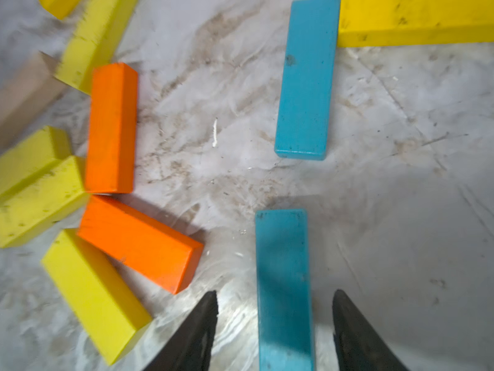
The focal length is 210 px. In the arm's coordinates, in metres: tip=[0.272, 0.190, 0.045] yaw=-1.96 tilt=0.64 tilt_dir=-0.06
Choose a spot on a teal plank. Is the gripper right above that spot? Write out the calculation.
Teal plank: at (283, 257)
Spot straight below the gripper: (284, 289)
Gap right in the picture ≈ -0.001 m
Gap up in the picture ≈ 0.016 m
Picture right, in the arm's axes = (cos(yaw), sin(yaw)) = (cos(-1.96), sin(-1.96)) = (-0.379, -0.925)
Picture up, in the arm's axes = (-sin(yaw), cos(yaw)) = (0.925, -0.379)
Move = gap right · picture right + gap up · picture up = -0.001 · (-0.379, -0.925) + 0.016 · (0.925, -0.379) = (0.015, -0.005) m
Target = tip + move = (0.272, 0.190) + (0.015, -0.005) = (0.287, 0.185) m
Distance to move = √(0.015² + (-0.005)²) = 0.016 m
Lined up (within 0.02 m)? 0.016 < 0.02, so yes
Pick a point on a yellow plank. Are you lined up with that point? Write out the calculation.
Yellow plank: at (425, 22)
Spot straight below the gripper: (284, 289)
Gap right in the picture ≈ 0.076 m
Gap up in the picture ≈ 0.132 m
Picture right, in the arm's axes = (cos(yaw), sin(yaw)) = (cos(-1.96), sin(-1.96)) = (-0.379, -0.925)
Picture up, in the arm's axes = (-sin(yaw), cos(yaw)) = (0.925, -0.379)
Move = gap right · picture right + gap up · picture up = 0.076 · (-0.379, -0.925) + 0.132 · (0.925, -0.379) = (0.093, -0.120) m
Target = tip + move = (0.272, 0.190) + (0.093, -0.120) = (0.365, 0.070) m
Distance to move = √(0.093² + (-0.120)²) = 0.152 m
Lined up (within 0.02 m)? 0.152 ≥ 0.02, so no
